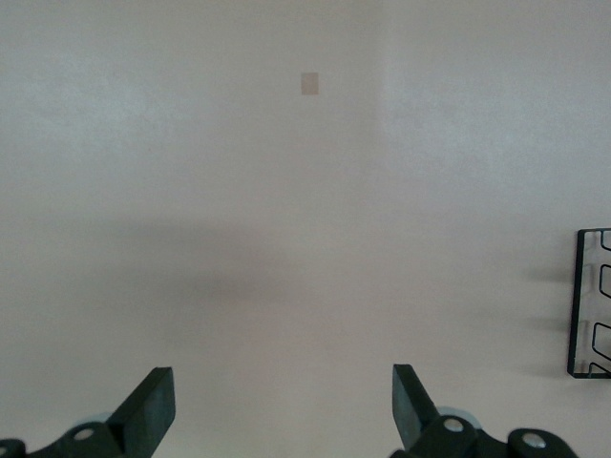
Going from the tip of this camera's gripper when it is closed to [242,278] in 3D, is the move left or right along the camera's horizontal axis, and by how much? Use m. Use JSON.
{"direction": "left", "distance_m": 0.090}

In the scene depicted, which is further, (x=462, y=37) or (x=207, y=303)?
(x=207, y=303)

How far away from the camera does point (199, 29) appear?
51.2 cm

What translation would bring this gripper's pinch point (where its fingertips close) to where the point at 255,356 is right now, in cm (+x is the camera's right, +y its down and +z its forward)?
(-7.4, 13.3, 42.1)

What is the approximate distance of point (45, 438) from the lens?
63.0cm

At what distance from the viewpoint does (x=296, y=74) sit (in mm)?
514

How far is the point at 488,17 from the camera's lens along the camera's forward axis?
48.9 cm

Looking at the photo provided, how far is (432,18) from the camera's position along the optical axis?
1.617 feet

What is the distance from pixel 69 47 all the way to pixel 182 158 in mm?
224

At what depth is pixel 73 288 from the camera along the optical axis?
1.918 feet

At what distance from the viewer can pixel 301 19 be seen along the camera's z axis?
502 mm

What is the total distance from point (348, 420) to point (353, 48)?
56.3cm

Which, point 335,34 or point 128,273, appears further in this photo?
point 128,273

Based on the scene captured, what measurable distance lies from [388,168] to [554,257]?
0.276 metres

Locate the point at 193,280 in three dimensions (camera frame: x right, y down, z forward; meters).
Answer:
(-0.178, 0.072, 0.571)

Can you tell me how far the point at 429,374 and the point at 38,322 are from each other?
63.2 centimetres

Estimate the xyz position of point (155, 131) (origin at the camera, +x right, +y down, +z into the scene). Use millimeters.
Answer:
(-224, -149, 538)

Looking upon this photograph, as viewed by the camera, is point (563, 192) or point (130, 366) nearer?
point (563, 192)

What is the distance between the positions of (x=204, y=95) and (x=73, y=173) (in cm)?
23.5

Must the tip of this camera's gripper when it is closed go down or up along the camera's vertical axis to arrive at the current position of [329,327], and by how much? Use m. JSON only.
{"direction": "down", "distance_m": 0.084}

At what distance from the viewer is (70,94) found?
53.6cm

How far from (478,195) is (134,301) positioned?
54.7 cm

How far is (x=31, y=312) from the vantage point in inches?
23.42

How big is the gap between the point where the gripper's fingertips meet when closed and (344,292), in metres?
0.402

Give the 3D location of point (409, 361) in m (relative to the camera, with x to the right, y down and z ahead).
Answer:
(0.156, 0.198, 0.571)
